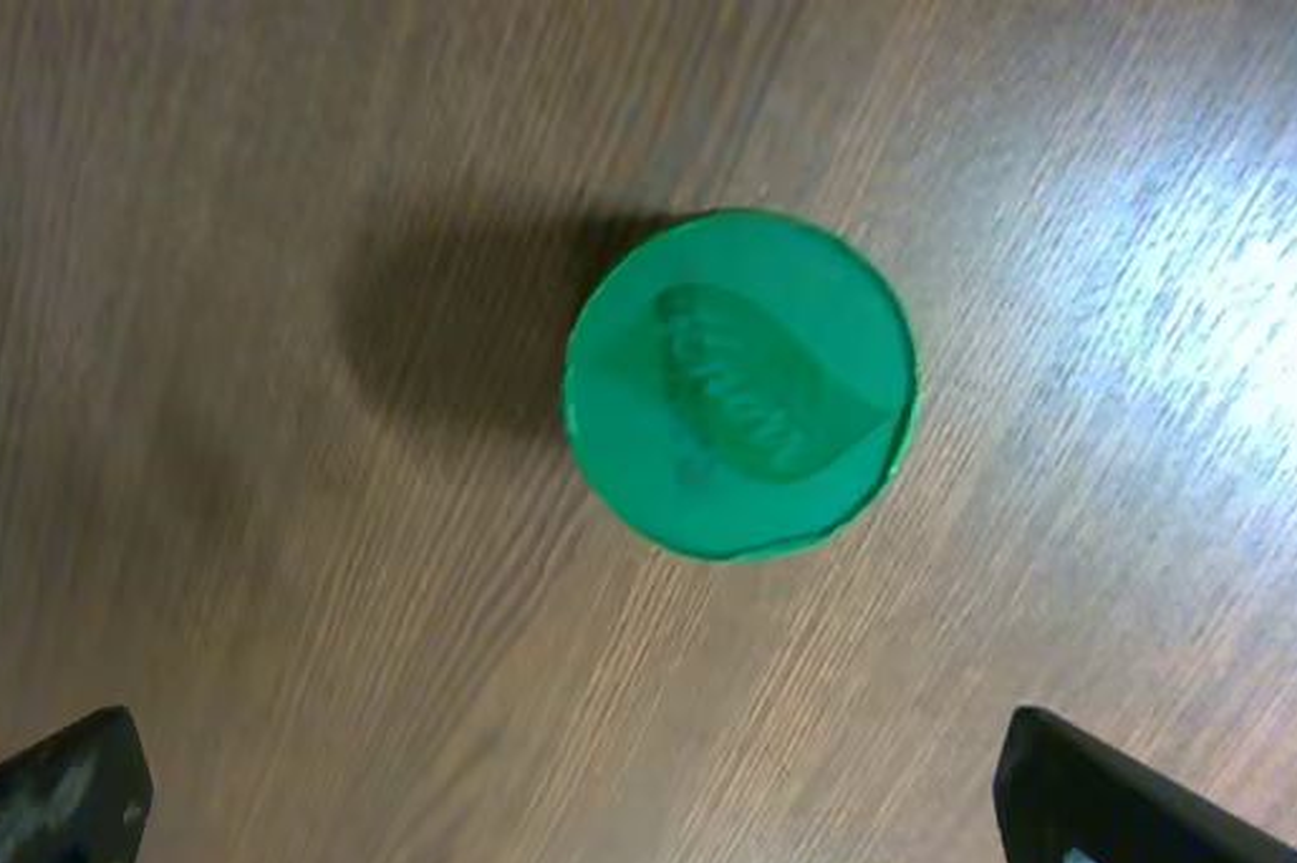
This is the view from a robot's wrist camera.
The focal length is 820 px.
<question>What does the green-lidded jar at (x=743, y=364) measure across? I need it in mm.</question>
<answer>approximately 64mm</answer>
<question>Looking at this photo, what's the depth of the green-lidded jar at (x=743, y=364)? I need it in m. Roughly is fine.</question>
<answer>approximately 0.15m</answer>
